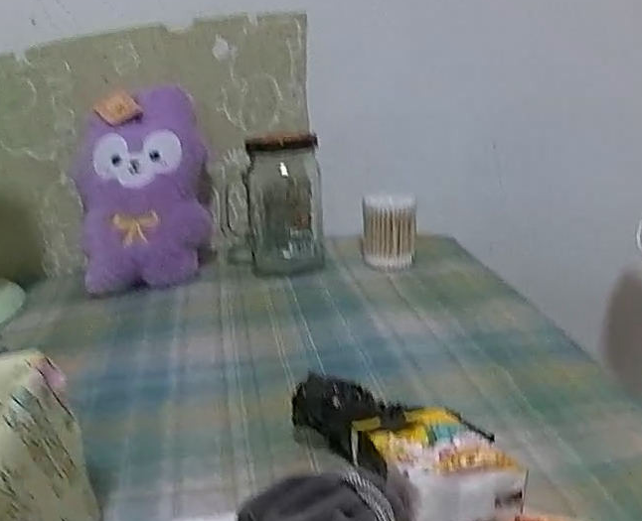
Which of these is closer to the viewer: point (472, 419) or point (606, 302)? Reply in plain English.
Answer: Point (472, 419) is closer.
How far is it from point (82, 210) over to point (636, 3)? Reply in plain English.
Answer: Looks like 75.4 cm.
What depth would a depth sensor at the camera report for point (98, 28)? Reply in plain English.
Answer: The camera is 63.3 cm from point (98, 28).
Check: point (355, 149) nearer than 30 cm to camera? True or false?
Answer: False
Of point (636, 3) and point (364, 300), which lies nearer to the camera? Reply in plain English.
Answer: That's point (364, 300).
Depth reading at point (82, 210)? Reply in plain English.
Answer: Somewhere near 68.8 cm.
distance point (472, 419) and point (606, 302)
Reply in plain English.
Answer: I get 58.4 cm.
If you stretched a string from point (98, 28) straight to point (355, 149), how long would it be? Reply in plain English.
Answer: Roughly 33.1 cm in a straight line.
